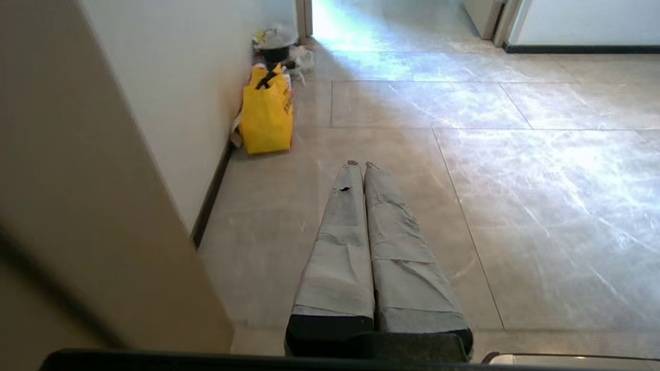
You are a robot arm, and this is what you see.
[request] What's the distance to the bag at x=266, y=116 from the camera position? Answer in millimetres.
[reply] It's roughly 1102 millimetres from the lens.
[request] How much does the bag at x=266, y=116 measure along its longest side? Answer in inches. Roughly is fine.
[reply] 12 inches.
